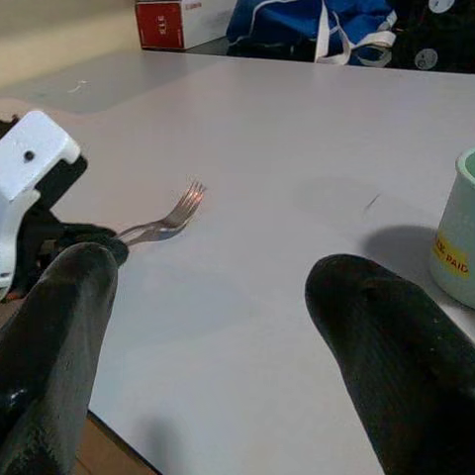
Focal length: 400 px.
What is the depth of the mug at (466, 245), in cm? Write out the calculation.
Physical size ≈ 9.0 cm
Endpoints: (466, 151), (466, 305)
Size in pixels = 305 - 151 = 154 px
Distance from the camera = focal length × physical size / size in pixels = 400 × 9.0 / 154 = 23.4 cm
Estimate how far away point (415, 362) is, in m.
0.063
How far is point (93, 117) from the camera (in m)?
0.597
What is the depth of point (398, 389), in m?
0.068
